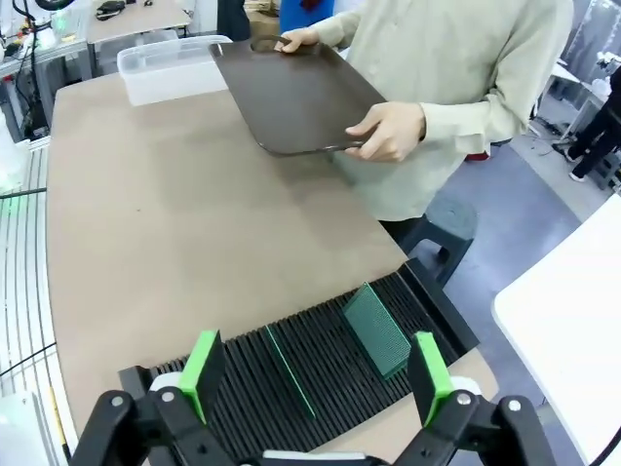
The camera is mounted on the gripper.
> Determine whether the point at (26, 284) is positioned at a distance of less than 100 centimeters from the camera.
Yep
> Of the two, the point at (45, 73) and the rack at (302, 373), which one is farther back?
The point at (45, 73)
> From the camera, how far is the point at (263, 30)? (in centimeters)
272.4 centimeters
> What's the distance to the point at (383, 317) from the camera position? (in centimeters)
43.8 centimeters
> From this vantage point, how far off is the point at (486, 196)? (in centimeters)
230.6 centimeters
